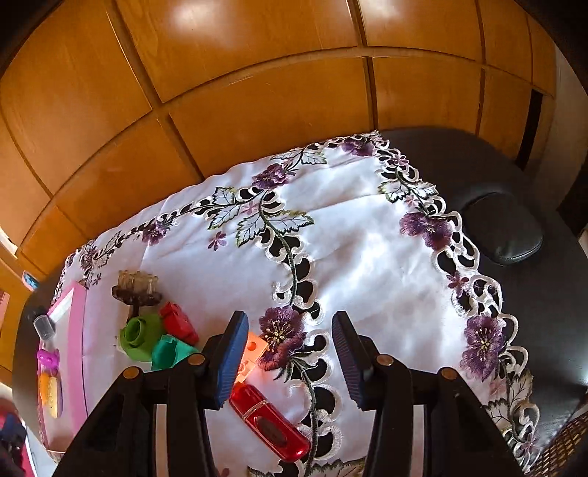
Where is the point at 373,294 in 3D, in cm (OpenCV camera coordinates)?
(7.5, 3.3, 19.0)

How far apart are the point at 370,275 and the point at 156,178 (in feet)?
1.45

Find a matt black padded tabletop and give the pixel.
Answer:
[515,228]

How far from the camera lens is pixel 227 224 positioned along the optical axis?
11.22 inches

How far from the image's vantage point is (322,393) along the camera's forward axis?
15.1 cm

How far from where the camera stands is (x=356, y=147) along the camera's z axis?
0.33 m

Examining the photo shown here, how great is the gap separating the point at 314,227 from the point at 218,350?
0.19 meters

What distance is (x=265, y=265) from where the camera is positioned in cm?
23.7

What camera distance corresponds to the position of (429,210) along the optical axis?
0.23 m

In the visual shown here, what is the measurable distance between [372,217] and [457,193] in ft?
0.45

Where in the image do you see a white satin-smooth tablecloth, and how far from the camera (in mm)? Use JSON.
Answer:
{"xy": [353, 250], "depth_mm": 222}

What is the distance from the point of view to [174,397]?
0.06 meters

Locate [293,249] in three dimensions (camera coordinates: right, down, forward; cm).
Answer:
(0.5, -0.8, 24.1)

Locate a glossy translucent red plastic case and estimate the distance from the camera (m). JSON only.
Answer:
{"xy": [270, 428], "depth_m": 0.124}

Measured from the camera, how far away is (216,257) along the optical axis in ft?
0.86

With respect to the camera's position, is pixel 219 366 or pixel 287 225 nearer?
pixel 219 366

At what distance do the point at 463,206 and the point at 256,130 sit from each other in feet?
1.20

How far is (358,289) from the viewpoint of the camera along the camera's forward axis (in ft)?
0.64

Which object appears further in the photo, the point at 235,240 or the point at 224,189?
the point at 224,189

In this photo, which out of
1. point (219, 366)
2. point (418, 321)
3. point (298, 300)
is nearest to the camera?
point (219, 366)
